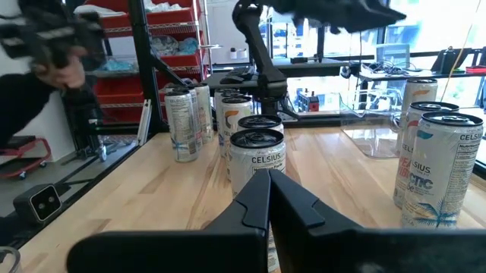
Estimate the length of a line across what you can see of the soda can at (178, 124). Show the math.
Actual size ~ 5.4 cm
Edges: (169, 126), (194, 123)
Size in the image = sqrt((194 - 169)**2 + (126 - 123)**2) = 25 px
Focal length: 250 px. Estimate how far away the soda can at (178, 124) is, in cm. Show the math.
Distance = focal length * actual size / size in the image = 250 * 5.4 / 25 = 54.0 cm
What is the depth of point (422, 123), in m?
0.279
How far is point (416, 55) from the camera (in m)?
3.284
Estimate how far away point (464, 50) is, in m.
2.440
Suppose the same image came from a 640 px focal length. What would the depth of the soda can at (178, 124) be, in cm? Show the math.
Distance = focal length * actual size / size in the image = 640 * 5.4 / 25 = 138.2 cm
